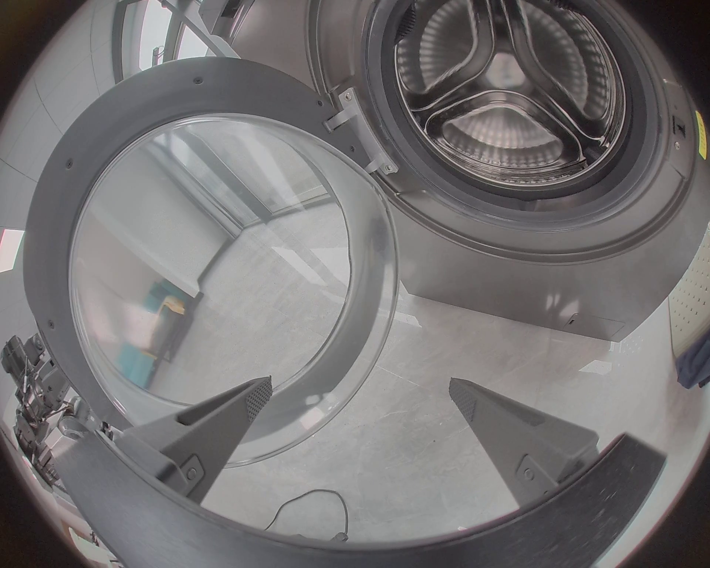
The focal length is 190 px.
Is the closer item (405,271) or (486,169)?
(486,169)

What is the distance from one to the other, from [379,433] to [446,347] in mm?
276

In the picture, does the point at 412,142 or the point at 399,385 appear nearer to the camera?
the point at 412,142

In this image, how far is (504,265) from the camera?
27.4 centimetres

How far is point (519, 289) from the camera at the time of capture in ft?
0.96

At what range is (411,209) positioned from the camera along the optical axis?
30.1 centimetres

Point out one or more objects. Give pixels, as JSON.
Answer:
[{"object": "door glass", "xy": [221, 252]}]

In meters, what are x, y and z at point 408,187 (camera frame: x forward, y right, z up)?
(0.269, 0.080, 0.147)

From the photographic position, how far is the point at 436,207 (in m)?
0.27

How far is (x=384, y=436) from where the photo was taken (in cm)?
39.6

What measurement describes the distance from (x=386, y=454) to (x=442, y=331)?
34.3 cm

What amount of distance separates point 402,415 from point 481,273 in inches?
14.68

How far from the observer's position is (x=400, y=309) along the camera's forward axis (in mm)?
594

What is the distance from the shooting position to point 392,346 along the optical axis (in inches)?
21.09

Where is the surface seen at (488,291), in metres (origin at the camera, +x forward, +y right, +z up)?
(0.354, 0.279, -0.015)

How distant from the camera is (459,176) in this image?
25.1 cm

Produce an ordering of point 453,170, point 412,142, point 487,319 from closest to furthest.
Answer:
point 412,142 < point 453,170 < point 487,319
